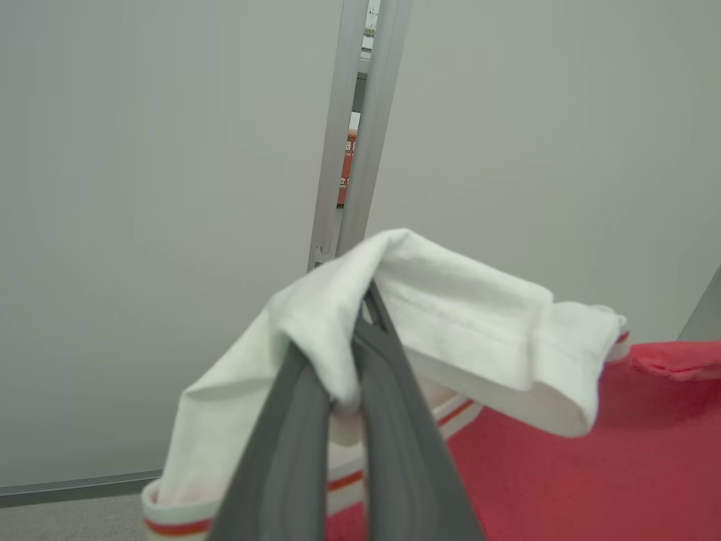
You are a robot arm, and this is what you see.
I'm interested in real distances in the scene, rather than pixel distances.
(1) Based on this photo, what's the distance between point (683,43) and point (210,30)?
Solution: Around 723 millimetres
(2) how far away is point (191,52) from the camera in this shot
Solution: Around 383 millimetres
(3) Quick one: depth of point (689,98)?
Solution: Around 637 millimetres
(4) the depth at point (210,30)?
Solution: Around 380 millimetres
(5) Of point (79,316) and point (683,43), which is a longer way from the camera?
Solution: Point (683,43)
(6) Kindly provide the distance between point (79,316) and point (173,197).
Solution: Around 217 millimetres
